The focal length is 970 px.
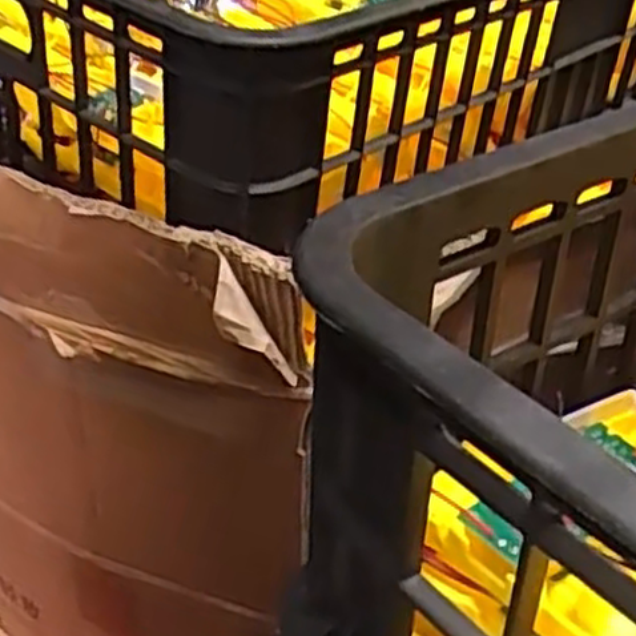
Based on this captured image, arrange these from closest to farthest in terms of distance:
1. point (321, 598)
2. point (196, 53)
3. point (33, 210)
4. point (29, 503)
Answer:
point (321, 598) < point (196, 53) < point (33, 210) < point (29, 503)

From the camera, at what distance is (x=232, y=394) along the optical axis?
1.482ft

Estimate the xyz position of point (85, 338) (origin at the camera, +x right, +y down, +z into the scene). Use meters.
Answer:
(-0.110, 0.010, 0.458)

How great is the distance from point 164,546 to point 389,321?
1.281ft

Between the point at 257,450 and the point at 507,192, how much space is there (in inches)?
9.79

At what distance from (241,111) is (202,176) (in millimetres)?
39

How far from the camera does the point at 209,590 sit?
557 millimetres

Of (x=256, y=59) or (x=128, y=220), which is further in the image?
(x=128, y=220)

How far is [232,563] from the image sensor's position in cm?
53.9

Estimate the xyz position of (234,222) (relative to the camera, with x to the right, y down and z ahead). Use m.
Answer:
(-0.036, -0.041, 0.414)

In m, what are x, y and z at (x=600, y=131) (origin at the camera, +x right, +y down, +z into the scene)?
(0.082, -0.054, 0.283)

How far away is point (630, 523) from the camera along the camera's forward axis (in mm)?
156

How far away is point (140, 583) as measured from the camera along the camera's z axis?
1.883 feet

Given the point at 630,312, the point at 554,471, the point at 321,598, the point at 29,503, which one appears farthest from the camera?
the point at 29,503

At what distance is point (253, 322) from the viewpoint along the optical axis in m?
0.400

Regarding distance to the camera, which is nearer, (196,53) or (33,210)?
(196,53)

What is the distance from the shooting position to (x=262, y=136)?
39.6 centimetres

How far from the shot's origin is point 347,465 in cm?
24.1

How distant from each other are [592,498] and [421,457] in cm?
5.2

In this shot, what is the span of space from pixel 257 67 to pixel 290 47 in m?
0.016

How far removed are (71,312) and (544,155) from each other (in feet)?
0.861

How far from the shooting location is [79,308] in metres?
0.454

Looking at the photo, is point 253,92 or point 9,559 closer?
point 253,92
